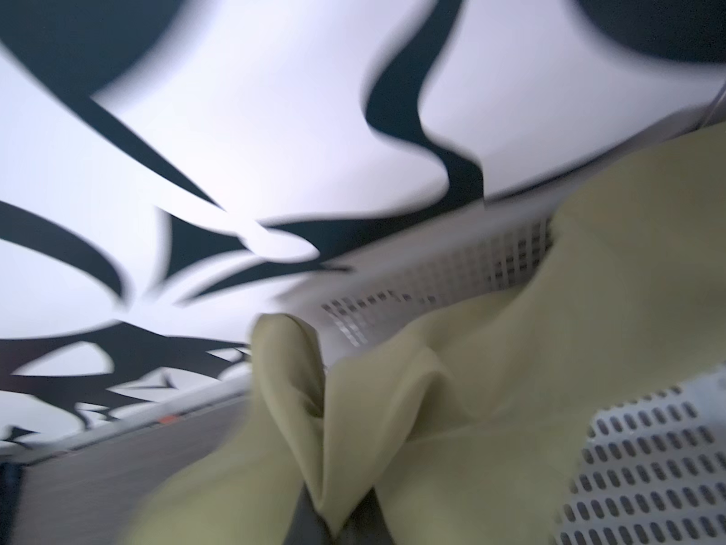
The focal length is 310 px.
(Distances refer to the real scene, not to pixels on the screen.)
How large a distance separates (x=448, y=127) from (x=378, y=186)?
49 mm

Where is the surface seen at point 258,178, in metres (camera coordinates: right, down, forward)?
(-0.059, -0.049, 0.167)

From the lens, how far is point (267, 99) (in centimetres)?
13.4

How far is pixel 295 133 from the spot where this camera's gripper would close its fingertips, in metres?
0.132

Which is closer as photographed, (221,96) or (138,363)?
(221,96)

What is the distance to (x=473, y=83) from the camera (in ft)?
0.504

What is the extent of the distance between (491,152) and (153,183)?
0.192 m

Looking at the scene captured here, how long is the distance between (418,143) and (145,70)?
0.131m

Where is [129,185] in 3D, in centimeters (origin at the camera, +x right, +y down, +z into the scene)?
(-12.2, -4.2, 15.1)

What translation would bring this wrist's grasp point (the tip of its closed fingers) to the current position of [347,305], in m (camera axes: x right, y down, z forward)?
(-0.008, -0.022, 0.190)

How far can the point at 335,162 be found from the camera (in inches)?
6.70

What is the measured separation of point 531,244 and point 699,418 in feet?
0.551

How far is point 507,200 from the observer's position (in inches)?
8.81

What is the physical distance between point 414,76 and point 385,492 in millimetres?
199

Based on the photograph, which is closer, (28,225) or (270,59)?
(270,59)

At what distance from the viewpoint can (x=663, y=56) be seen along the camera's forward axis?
165 mm

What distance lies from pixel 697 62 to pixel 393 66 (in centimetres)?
16.3

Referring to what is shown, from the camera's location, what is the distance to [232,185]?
16.6 centimetres

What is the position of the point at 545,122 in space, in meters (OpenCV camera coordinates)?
(0.101, -0.079, 0.179)

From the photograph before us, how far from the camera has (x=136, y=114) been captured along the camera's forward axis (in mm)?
125

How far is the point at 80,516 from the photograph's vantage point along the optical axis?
1.310ft

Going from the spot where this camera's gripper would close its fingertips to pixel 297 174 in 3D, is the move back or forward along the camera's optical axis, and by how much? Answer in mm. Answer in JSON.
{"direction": "forward", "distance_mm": 77}

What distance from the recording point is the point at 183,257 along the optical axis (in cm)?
20.3

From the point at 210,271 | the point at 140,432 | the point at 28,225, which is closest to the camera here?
the point at 28,225

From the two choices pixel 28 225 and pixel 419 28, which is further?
pixel 28 225

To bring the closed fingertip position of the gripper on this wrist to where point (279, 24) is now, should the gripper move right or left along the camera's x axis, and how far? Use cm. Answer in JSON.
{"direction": "left", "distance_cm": 2.4}

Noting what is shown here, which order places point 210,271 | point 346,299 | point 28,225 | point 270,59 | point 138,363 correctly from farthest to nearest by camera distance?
point 138,363, point 346,299, point 210,271, point 28,225, point 270,59
